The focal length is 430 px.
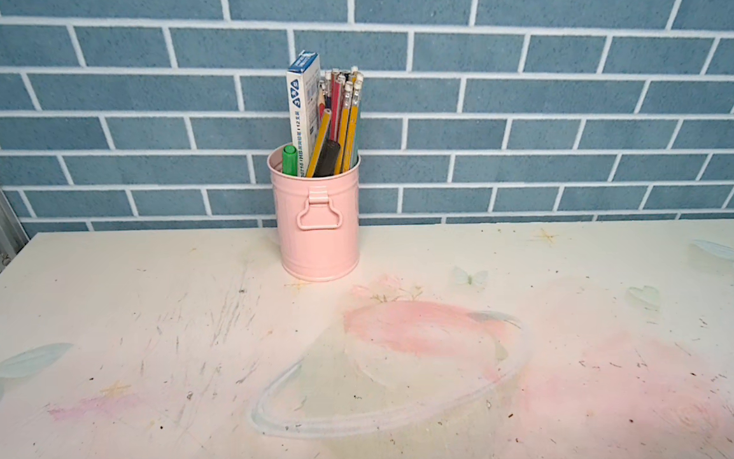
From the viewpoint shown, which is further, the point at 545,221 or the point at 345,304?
the point at 545,221

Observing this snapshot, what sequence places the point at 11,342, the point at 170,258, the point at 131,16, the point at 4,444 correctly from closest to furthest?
1. the point at 4,444
2. the point at 11,342
3. the point at 131,16
4. the point at 170,258

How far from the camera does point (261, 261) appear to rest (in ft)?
1.709

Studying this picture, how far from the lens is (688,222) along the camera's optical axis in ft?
2.007

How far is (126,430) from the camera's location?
332 millimetres

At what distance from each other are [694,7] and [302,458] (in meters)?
0.594

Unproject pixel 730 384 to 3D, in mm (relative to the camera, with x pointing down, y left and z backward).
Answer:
(134, -340, -373)

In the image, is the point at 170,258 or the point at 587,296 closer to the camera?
the point at 587,296

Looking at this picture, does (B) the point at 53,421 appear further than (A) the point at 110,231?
No

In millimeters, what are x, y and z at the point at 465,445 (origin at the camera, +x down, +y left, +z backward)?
(161, -79, -319)

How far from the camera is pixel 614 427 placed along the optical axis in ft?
1.092

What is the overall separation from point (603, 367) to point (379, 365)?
21.4 centimetres

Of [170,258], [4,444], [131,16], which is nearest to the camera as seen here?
[4,444]

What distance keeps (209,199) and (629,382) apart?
52.1 cm

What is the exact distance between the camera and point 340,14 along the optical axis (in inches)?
19.29

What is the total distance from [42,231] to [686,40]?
2.703ft

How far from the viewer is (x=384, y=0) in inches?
19.14

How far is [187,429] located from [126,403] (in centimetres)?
6.4

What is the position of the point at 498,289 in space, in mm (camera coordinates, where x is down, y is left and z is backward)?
(67, -151, -480)

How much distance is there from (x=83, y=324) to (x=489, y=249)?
18.23 inches

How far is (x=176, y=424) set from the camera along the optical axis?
0.335 meters

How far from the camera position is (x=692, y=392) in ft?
1.193

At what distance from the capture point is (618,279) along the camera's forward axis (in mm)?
501
